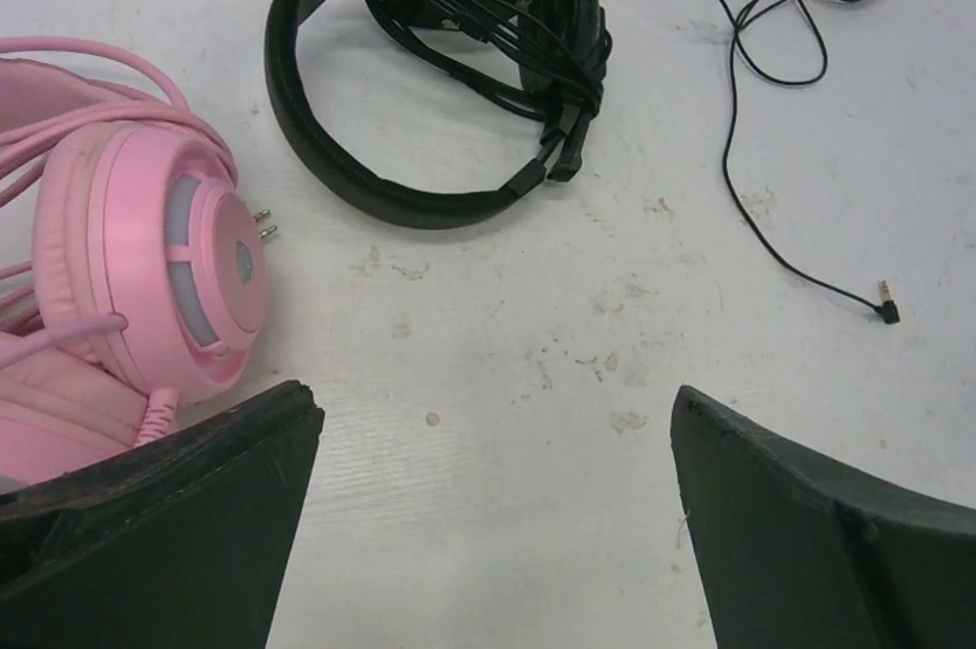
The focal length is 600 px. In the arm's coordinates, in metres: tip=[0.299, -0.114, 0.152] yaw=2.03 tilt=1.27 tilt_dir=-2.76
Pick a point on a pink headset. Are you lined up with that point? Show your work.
Pink headset: pixel (66, 368)
Going straight down, the gripper lands at: (425, 469)
Gap right in the image ≈ -0.114 m
Gap up in the image ≈ 0.011 m
Image right, in the arm's axes = (cos(yaw), sin(yaw)) = (cos(2.03), sin(2.03)) = (-0.443, 0.896)
Image up, in the arm's axes = (-sin(yaw), cos(yaw)) = (-0.896, -0.443)
Move = gap right · image right + gap up · image up = -0.114 · (-0.443, 0.896) + 0.011 · (-0.896, -0.443) = (0.041, -0.107) m
Target = tip + move = (0.299, -0.114) + (0.041, -0.107) = (0.340, -0.221) m
Length of the move = √(0.041² + (-0.107)²) = 0.115 m
Lined up (within 0.02 m)? 0.115 ≥ 0.02, so no
